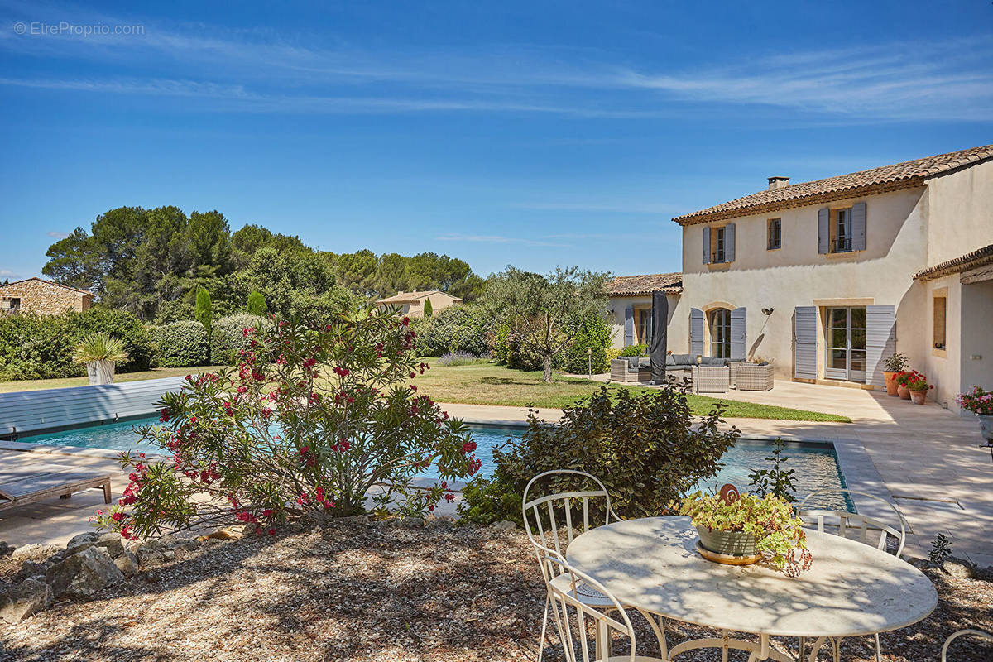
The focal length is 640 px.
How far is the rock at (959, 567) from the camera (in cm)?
386.1
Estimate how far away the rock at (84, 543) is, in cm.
419.1
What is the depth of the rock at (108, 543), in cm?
409.8
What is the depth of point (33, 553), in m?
4.449
